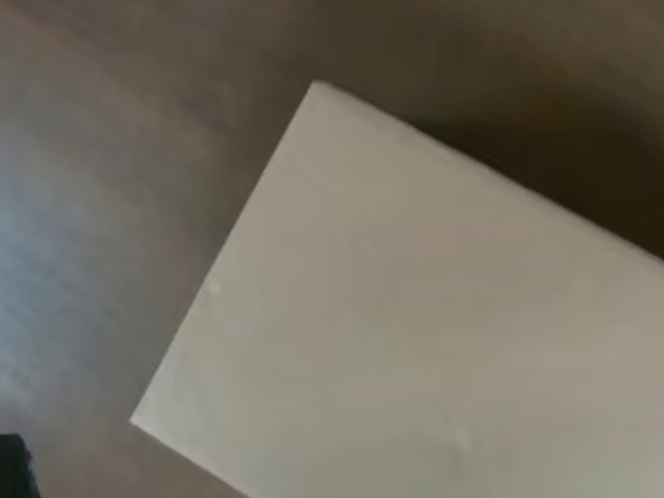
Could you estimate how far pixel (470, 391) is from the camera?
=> 25.2 cm.
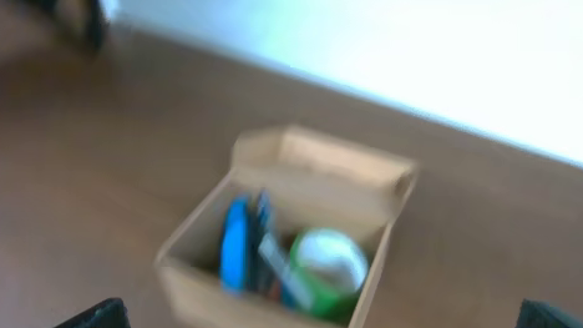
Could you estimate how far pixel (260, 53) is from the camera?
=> 89.1 cm.
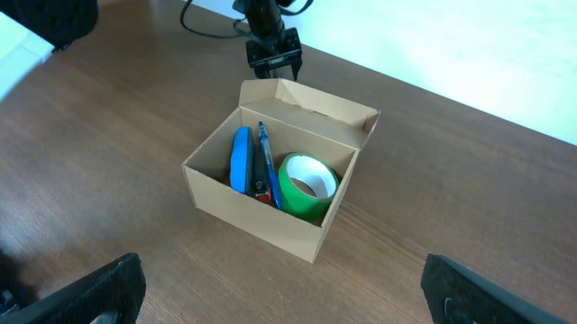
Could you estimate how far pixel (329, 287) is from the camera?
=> 37.3 cm.
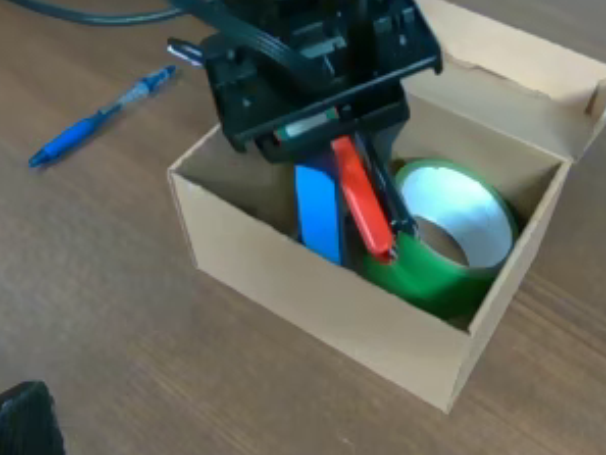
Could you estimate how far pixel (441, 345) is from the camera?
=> 33.1 cm.
